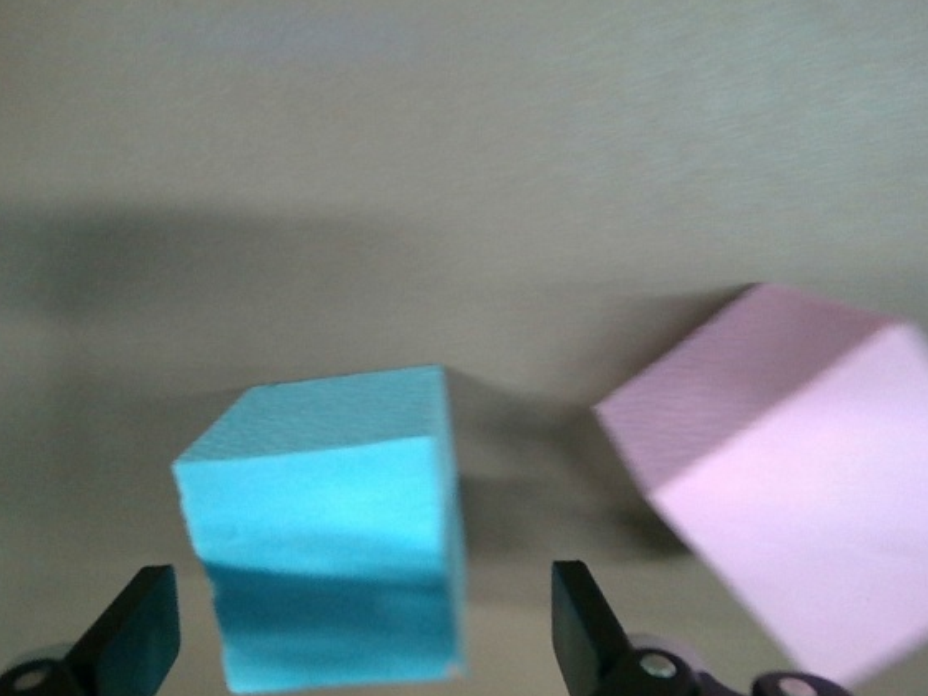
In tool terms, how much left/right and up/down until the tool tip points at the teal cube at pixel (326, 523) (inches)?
0.3 inches left; 1.0 inches up
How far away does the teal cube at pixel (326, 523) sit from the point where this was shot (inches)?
Roughly 5.2 inches
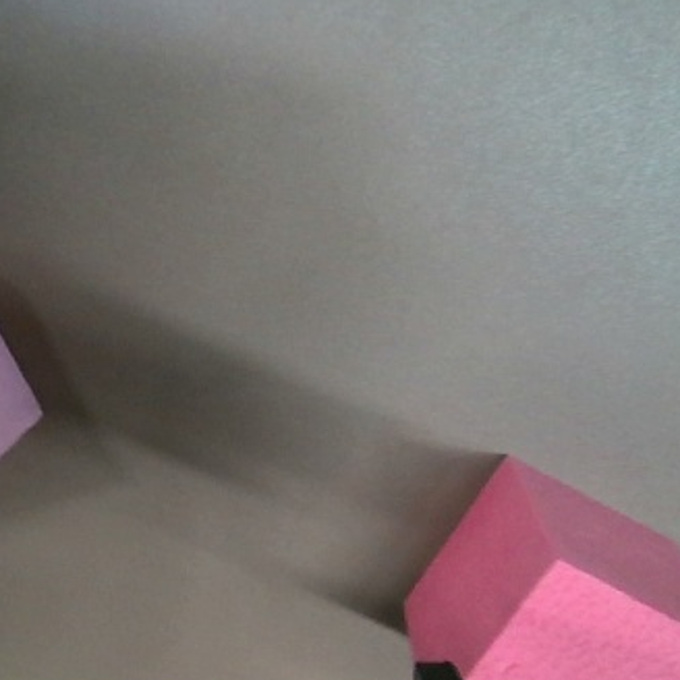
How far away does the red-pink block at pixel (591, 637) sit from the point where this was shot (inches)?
Roughly 7.2 inches
